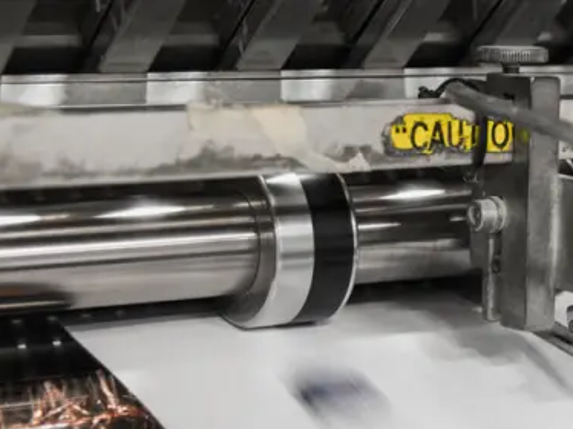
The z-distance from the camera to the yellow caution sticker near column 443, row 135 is 114.0 cm.
